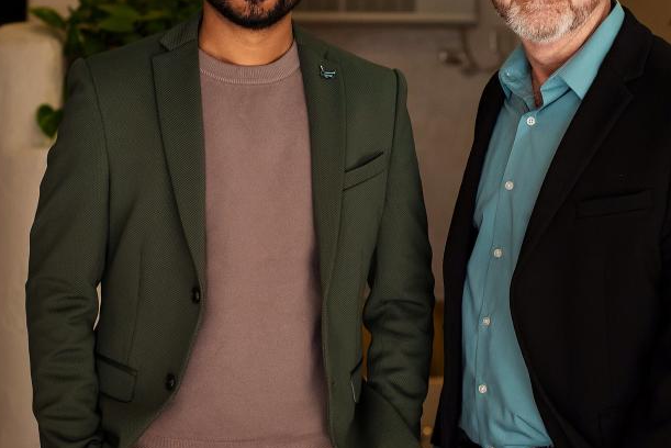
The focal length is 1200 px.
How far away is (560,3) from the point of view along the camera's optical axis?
1716 mm

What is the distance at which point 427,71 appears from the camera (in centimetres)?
594

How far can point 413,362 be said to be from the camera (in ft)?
6.48

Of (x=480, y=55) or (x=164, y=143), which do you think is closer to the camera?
(x=164, y=143)

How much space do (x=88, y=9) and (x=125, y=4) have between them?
103 mm

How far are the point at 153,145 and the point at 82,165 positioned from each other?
0.11m

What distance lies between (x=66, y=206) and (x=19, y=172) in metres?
1.55

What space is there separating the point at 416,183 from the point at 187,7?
64.8 inches

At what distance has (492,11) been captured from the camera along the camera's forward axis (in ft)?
18.9

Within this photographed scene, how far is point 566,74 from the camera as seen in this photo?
1.71 meters

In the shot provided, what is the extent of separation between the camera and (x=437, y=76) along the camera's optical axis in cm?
594

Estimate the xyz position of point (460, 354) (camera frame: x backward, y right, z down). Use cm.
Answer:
(-183, 19, 20)

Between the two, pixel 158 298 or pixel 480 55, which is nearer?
pixel 158 298

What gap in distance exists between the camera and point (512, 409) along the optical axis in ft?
5.56

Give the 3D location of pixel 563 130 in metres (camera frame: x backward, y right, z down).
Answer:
(-1.72, 0.33, -0.14)

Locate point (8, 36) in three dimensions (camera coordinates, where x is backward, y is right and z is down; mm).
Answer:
(-3298, -893, -512)

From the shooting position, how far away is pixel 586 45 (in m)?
1.72

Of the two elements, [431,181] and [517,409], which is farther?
[431,181]

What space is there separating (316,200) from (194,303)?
24 centimetres

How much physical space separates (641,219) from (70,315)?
0.85 m

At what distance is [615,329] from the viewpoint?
5.28ft
